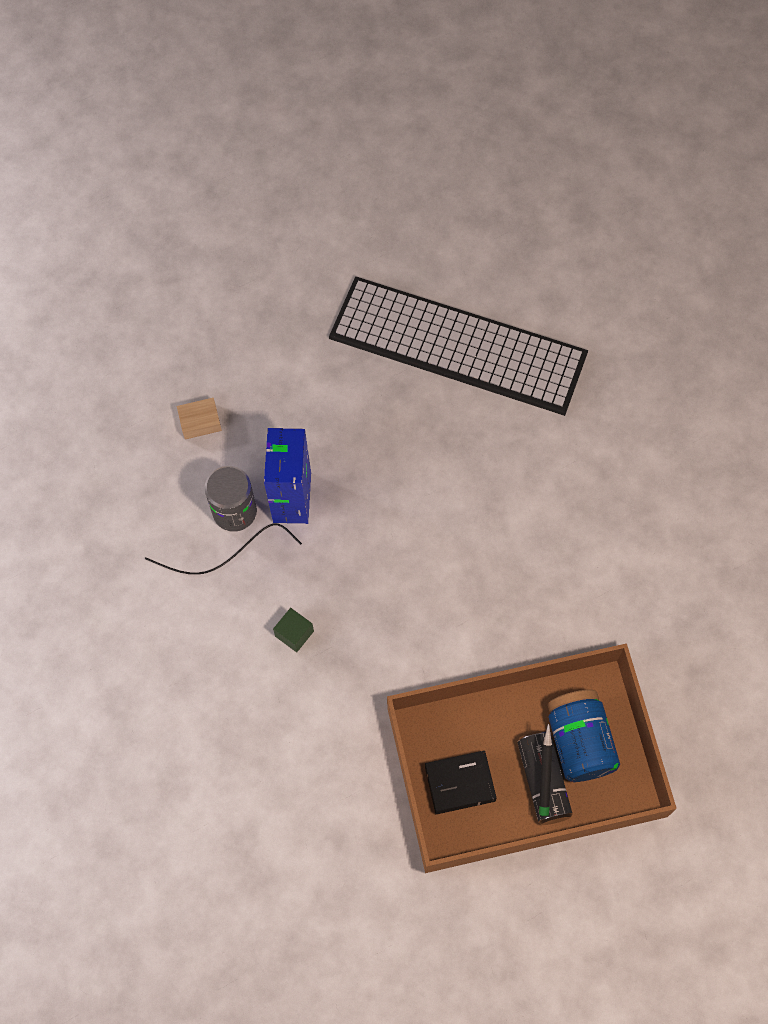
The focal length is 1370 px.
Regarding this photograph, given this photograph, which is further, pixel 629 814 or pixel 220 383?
pixel 220 383

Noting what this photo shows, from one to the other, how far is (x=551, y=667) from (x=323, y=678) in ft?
1.183

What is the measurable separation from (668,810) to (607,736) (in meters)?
0.138

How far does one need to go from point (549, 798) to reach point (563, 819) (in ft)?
0.184

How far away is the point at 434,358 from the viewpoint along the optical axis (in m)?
2.377

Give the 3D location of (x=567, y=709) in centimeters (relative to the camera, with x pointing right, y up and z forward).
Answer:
(27.7, -29.8, 207.4)

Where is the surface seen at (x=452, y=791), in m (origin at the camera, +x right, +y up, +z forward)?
(0.104, -0.423, 2.079)

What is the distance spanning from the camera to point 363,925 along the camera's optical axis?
6.693 feet

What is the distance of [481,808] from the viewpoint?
2.100m

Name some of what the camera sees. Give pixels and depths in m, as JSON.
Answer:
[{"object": "keyboard", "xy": [459, 345], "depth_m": 2.386}, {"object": "block", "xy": [293, 629], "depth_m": 2.167}]

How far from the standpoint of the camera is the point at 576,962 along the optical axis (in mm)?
2018

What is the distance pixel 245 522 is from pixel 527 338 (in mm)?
590

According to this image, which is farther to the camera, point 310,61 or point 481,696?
point 310,61

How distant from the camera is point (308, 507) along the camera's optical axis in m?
2.274

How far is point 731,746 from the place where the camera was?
213.6cm

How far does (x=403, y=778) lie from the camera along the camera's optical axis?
212.1 centimetres

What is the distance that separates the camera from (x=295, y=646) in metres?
2.166

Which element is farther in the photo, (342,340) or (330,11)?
(330,11)
